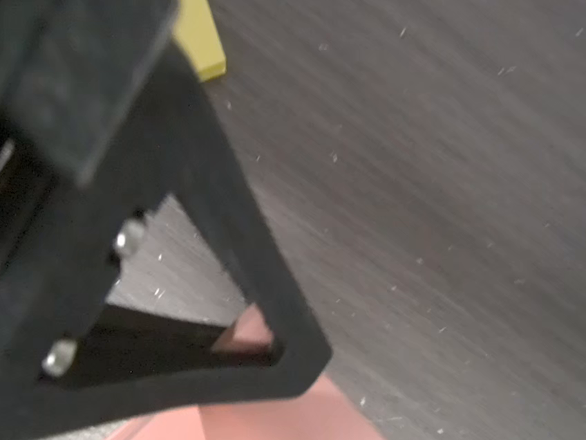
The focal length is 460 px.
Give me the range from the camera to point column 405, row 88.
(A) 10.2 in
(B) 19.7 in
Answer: (A) 10.2 in
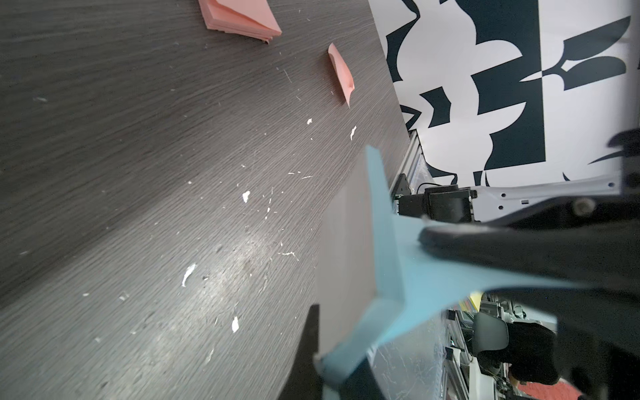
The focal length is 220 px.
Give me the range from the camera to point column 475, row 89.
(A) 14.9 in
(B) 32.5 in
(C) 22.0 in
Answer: (C) 22.0 in
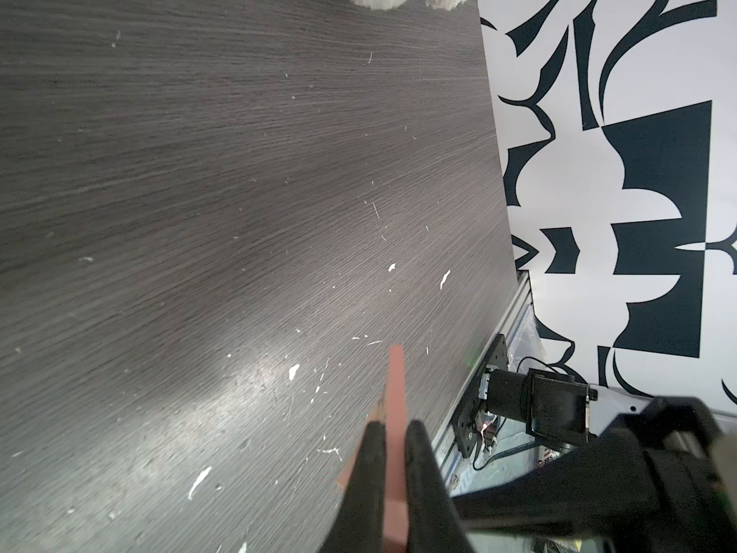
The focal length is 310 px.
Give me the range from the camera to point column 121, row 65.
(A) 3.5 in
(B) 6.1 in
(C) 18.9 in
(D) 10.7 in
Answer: (B) 6.1 in
